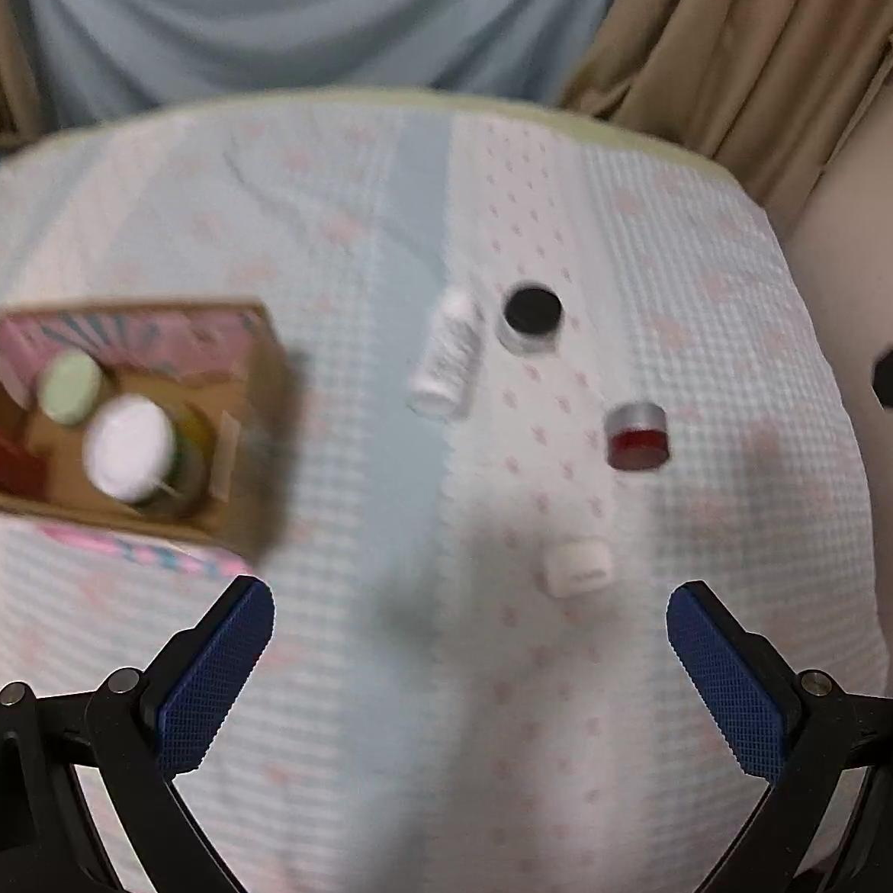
Is the black-lidded jar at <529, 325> slimmer than 31 mm? Yes or no? no
Is the green lid on the right-hand or left-hand side of the white bottle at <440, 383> in this picture? left
Does the white bottle measure under 21 mm across? Yes or no? no
what's the camera-frame offset from the pale round cap at <130, 438> to the black-lidded jar at <529, 325> (left/right, up/down, forward/back)? I need it in mm. Count right and up and forward as positive. +280, +104, +144
